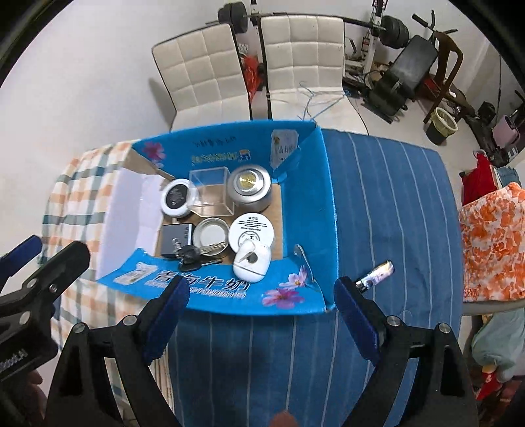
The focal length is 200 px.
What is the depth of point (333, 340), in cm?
27.0
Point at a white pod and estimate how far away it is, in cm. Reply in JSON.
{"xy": [253, 261], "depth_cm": 25.6}
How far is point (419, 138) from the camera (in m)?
1.188
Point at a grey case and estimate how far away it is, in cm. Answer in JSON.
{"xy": [176, 235], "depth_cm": 31.6}
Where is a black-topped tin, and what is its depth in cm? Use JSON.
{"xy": [177, 197], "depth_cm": 33.9}
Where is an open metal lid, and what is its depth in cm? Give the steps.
Position in the image: (210, 235)
Edges: (208, 255), (212, 217)
Size in pixels = √((212 − 208)² + (255 − 217)²) = 38 px
Actual size ≈ 6.3 cm
Distance = focal length × actual size / size in pixels = 200 × 6.3 / 38 = 33.2 cm
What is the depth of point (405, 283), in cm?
27.9
